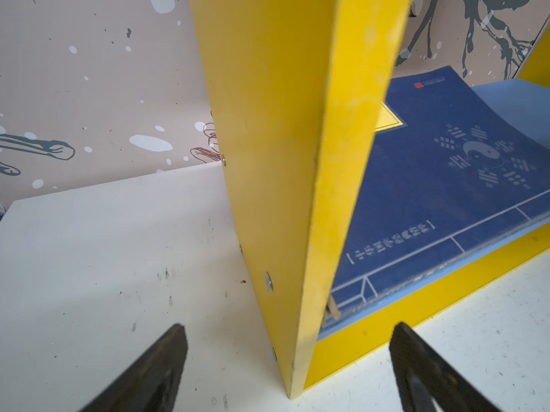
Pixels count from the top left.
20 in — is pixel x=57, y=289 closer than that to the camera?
Yes
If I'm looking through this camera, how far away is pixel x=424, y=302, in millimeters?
~254 mm
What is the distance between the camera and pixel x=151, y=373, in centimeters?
~7.5 cm
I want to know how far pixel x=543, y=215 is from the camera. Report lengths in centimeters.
~11.9 cm
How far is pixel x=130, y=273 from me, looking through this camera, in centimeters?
~30.6 cm
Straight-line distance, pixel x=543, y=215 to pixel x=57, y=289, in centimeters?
~45.2 cm
